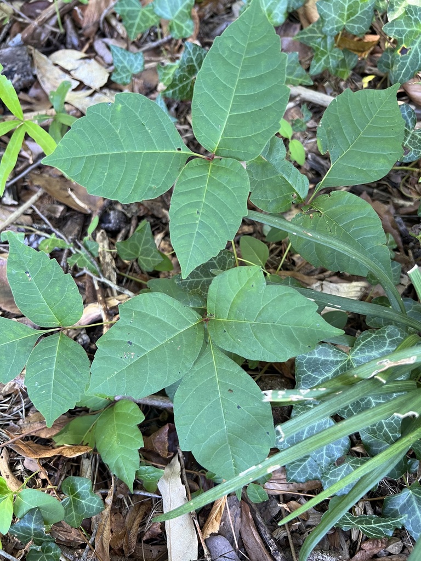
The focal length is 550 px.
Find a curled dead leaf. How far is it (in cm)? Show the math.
Pixel: (47, 450)
Edge pixels: (10, 447), (90, 451)
Size in the image = √((90 - 10)² + (451 - 447)²) = 80 px
True size ≈ 6.4 cm
Distance from the camera = focal length × true size / size in the image = 550 × 6.4 / 80 = 44.0 cm
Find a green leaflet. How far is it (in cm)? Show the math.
Pixel: (122, 150)
Edge pixels: (43, 160), (186, 148)
Size in the image = √((186 - 43)² + (160 - 148)²) = 144 px
True size ≈ 8.5 cm
Distance from the camera = focal length × true size / size in the image = 550 × 8.5 / 144 = 32.5 cm
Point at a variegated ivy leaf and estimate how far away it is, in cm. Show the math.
Pixel: (182, 73)
Edge pixels: (168, 97), (197, 45)
Size in the image = √((197 - 168)² + (97 - 45)²) = 60 px
True size ≈ 5.6 cm
Distance from the camera = focal length × true size / size in the image = 550 × 5.6 / 60 = 51.3 cm
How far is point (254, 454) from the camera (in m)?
0.328
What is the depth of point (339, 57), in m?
0.504
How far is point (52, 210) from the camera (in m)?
0.528
